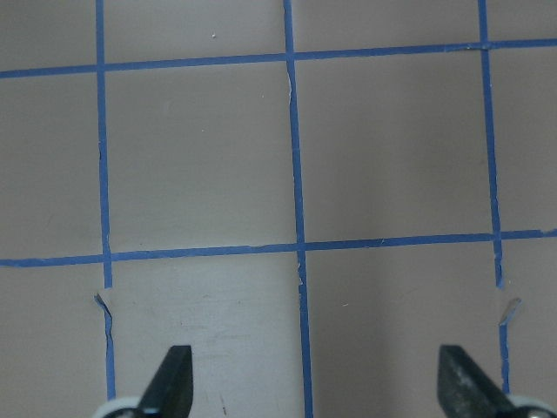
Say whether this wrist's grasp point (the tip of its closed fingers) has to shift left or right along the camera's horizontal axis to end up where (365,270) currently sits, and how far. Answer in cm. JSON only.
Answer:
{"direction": "right", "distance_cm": 9.2}

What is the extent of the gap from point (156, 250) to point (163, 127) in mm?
155

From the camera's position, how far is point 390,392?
49.3 centimetres

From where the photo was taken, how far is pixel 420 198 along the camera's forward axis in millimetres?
501

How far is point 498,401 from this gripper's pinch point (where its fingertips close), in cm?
6.9

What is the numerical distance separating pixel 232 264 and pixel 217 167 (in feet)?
0.40

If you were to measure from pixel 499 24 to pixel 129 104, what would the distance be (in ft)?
1.57

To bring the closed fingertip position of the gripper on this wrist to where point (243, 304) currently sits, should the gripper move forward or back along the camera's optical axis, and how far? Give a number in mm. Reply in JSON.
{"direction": "forward", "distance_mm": 339}

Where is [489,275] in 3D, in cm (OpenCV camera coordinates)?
(25.6, 8.3, 49.7)

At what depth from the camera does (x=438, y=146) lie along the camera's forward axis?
0.50 m

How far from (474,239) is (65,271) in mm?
512

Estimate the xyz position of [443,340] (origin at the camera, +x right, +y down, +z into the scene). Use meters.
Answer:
(0.198, 0.163, 0.495)

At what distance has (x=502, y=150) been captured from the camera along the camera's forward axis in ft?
1.65

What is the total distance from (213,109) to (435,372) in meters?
0.43

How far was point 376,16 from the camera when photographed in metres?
0.51

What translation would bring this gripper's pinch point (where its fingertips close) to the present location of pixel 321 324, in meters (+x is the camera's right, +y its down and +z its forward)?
(0.037, 0.085, 0.337)

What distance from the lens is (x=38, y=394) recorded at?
19.67 inches

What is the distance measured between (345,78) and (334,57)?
0.103 feet

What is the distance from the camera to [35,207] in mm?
508

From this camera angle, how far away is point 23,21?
20.36 inches

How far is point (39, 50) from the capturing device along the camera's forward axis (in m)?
0.52

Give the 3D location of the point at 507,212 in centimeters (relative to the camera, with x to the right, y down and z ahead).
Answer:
(28.0, 0.5, 49.9)
